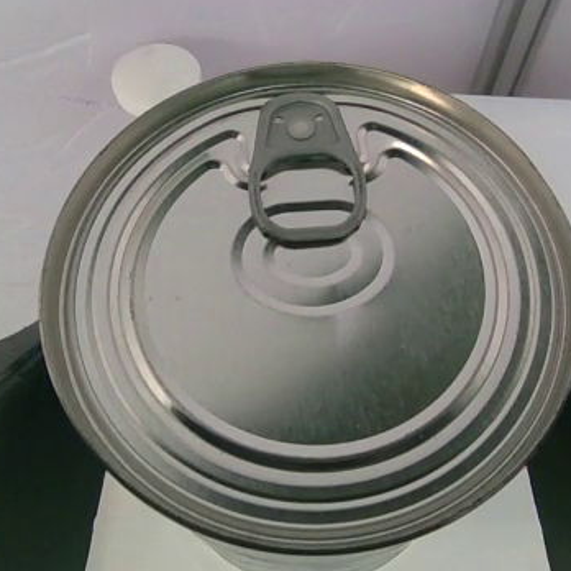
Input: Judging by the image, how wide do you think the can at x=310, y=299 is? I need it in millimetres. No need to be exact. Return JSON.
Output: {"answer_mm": 78}
